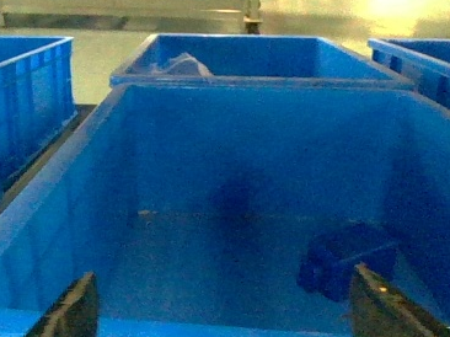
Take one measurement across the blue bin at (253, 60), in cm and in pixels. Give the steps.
True span: about 34.0 cm
Endpoints: (128, 59), (374, 62)
Apparent span = sqrt((374 - 128)^2 + (62 - 59)^2) = 246 px
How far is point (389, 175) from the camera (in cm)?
54.1
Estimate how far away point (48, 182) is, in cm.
28.7
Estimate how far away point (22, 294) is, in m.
0.237
